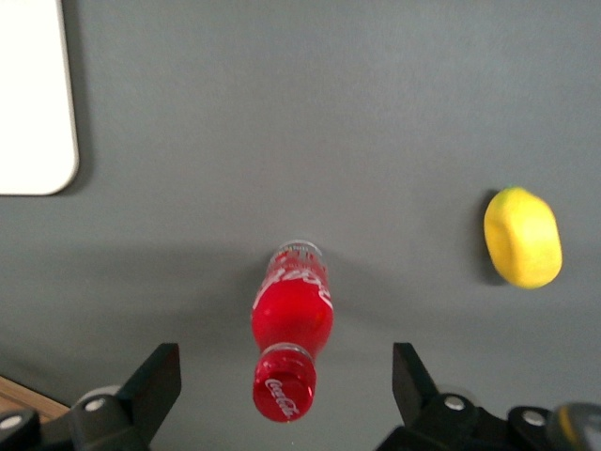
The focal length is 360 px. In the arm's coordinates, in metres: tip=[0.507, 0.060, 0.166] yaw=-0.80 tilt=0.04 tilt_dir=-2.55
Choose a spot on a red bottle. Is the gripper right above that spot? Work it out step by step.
Red bottle: pixel (291, 318)
Spot straight below the gripper: (282, 350)
Gap right in the image ~ 0.002 m
Gap up in the image ~ 0.001 m
Image right, in the arm's axes = (cos(yaw), sin(yaw)) = (cos(-0.80), sin(-0.80)) = (0.697, -0.717)
Image up, in the arm's axes = (-sin(yaw), cos(yaw)) = (0.717, 0.697)
Move = gap right * image right + gap up * image up = 0.002 * (0.697, -0.717) + 0.001 * (0.717, 0.697) = (0.002, -0.001) m
Target = tip + move = (0.507, 0.060) + (0.002, -0.001) = (0.509, 0.059) m
Length of the move = sqrt(0.002**2 + (-0.001)**2) = 0.002 m
Lined up (within 0.02 m)? 0.002 < 0.02, so yes
